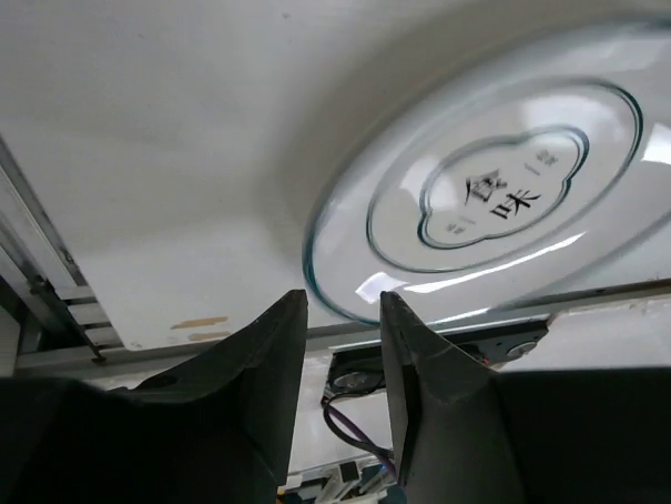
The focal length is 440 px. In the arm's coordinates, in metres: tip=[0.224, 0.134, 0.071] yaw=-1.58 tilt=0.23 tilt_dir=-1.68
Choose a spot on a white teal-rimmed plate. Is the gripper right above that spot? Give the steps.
White teal-rimmed plate: at (562, 149)
Spot straight below the gripper: (312, 183)
Error right in the image ~ 0.120 m
Error up in the image ~ -0.004 m
Image right, in the arm's axes = (cos(yaw), sin(yaw)) = (cos(-1.58), sin(-1.58)) = (-0.009, -1.000)
Image up, in the arm's axes = (-sin(yaw), cos(yaw)) = (1.000, -0.009)
Move = error right * image right + error up * image up = 0.120 * (-0.009, -1.000) + (-0.004) * (1.000, -0.009) = (-0.005, -0.120) m
Target = tip + move = (0.224, 0.134) + (-0.005, -0.120) = (0.219, 0.014) m
Distance to move = sqrt((-0.005)**2 + (-0.120)**2) = 0.120 m
Lined up (within 0.02 m)? 0.120 >= 0.02, so no
